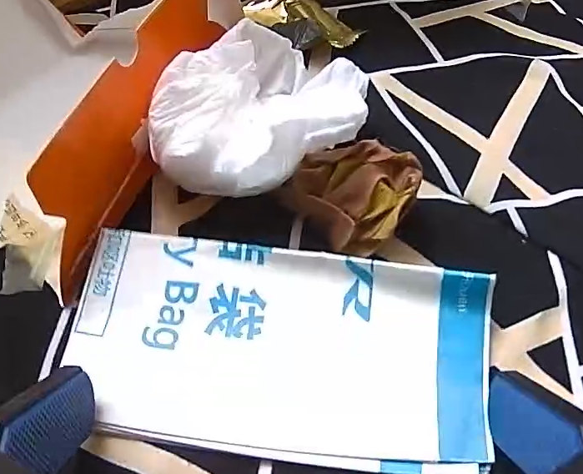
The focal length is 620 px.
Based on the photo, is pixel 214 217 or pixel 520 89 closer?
pixel 214 217

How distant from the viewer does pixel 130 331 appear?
0.17 m

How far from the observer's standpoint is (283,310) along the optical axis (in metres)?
0.17

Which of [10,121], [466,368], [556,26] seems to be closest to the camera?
[466,368]

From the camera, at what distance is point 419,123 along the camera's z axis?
0.749 feet

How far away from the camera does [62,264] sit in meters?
0.17

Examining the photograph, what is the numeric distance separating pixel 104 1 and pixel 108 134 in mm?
165

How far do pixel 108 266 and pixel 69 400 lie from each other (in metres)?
0.06

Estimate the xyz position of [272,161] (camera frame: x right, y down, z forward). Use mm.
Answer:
(-6, -22, 179)

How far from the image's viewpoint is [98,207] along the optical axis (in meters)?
0.18

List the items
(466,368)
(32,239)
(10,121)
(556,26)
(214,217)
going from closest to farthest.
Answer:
(466,368)
(32,239)
(214,217)
(10,121)
(556,26)

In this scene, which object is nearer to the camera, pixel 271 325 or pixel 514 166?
pixel 271 325

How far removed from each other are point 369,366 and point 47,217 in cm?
9.8

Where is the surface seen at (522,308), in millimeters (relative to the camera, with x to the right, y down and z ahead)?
(66, 21, 170)

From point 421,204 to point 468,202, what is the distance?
0.02m

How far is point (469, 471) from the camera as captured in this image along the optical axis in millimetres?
139

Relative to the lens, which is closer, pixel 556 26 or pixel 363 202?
pixel 363 202

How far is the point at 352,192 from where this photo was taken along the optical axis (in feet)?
0.61

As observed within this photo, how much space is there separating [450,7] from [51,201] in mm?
224

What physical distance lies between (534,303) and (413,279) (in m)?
0.04

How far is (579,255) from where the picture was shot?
0.594ft

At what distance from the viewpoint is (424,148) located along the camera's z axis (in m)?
0.22

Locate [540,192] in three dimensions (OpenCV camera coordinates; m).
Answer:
(0.085, -0.015, 0.200)
